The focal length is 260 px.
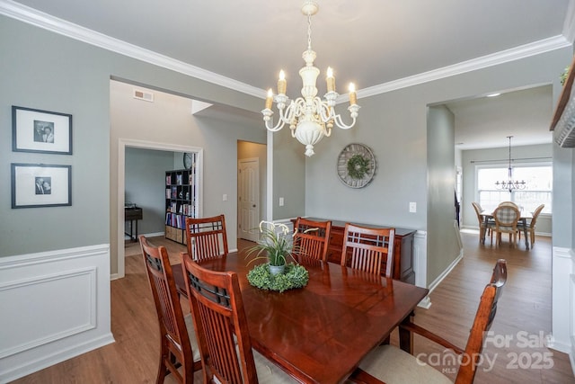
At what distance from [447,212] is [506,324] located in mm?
1771

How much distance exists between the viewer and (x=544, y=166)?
7.23m

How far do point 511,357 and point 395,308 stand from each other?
67.1 inches

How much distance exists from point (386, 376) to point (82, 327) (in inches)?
92.8

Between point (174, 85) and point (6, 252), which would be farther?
point (174, 85)

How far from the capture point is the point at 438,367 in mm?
1992

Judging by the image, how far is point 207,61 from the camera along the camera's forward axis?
2609mm

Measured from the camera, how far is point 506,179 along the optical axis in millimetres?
7844

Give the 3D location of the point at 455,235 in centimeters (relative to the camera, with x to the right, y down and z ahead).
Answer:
(298, 76, 459)

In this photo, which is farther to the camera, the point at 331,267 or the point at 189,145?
the point at 189,145

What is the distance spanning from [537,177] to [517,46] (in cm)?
723

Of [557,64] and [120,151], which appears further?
[120,151]

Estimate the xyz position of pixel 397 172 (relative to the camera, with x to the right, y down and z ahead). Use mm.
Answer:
(1347, -242, 3182)

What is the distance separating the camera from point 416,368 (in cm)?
125

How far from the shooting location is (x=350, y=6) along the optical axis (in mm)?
1791

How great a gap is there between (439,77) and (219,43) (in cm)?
231

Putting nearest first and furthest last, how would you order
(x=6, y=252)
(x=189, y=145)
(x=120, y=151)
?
(x=6, y=252)
(x=120, y=151)
(x=189, y=145)

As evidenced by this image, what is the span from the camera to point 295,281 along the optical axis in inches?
60.7

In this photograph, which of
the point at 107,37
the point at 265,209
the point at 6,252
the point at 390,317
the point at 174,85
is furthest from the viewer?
the point at 265,209

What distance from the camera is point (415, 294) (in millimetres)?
1508

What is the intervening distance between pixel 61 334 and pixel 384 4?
3440 millimetres

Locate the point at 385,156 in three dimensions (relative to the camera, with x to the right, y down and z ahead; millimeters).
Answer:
(1237, -441, 3268)

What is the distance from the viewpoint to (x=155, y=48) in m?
2.38
